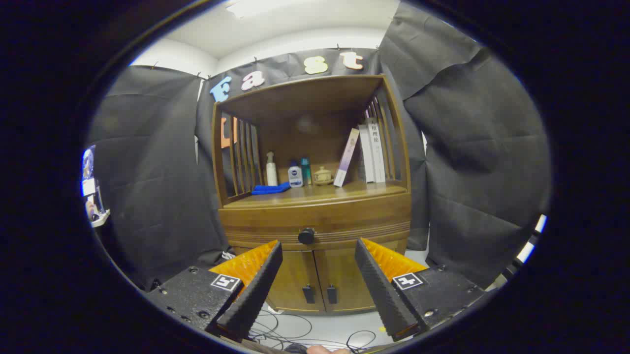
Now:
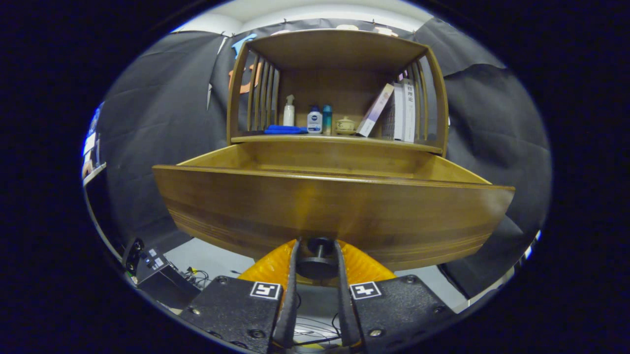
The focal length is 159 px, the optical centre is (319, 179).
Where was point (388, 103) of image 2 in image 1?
[356, 148]
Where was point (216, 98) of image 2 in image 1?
[203, 151]
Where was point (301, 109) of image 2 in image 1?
[282, 164]
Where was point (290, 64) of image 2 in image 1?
[264, 119]
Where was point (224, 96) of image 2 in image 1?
[210, 150]
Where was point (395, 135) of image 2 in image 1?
[368, 179]
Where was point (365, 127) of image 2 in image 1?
[338, 178]
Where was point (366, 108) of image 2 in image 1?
[339, 155]
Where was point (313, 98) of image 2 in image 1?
[291, 151]
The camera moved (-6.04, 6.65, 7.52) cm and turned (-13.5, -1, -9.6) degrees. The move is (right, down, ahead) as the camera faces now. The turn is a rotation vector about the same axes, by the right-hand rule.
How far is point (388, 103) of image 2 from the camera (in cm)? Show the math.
Same point in image 1: (356, 148)
Lens distortion: too large to triangulate
Estimated depth ≈ 50.6 cm
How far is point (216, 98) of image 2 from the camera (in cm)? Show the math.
Same point in image 1: (203, 151)
Lens distortion: too large to triangulate
Estimated depth ≈ 82.2 cm
